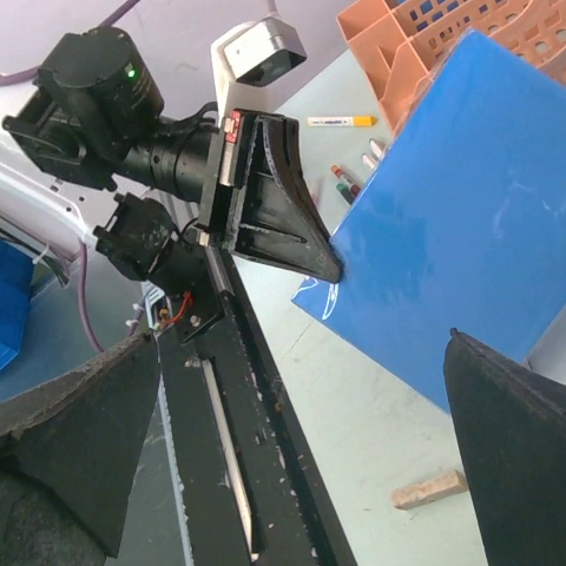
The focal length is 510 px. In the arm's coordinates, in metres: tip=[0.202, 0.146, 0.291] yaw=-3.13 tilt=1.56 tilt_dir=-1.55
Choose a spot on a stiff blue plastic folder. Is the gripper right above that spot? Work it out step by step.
Stiff blue plastic folder: at (515, 182)
Spot straight below the gripper: (522, 527)
Offset right in the image ≈ 0.070 m
Offset up in the image ≈ 0.169 m
Image right, in the arm's axes = (cos(yaw), sin(yaw)) = (cos(-3.13), sin(-3.13)) = (-1.000, -0.012)
Image up, in the arm's axes = (-sin(yaw), cos(yaw)) = (0.012, -1.000)
Move = offset right × image right + offset up × image up = 0.070 × (-1.000, -0.012) + 0.169 × (0.012, -1.000) = (-0.068, -0.170) m
Goal = tip + move = (0.202, 0.146) + (-0.068, -0.170) = (0.134, -0.024) m
Length of the move = √((-0.068)² + (-0.170)²) = 0.183 m
Lined up (within 0.02 m)? 0.183 ≥ 0.02, so no
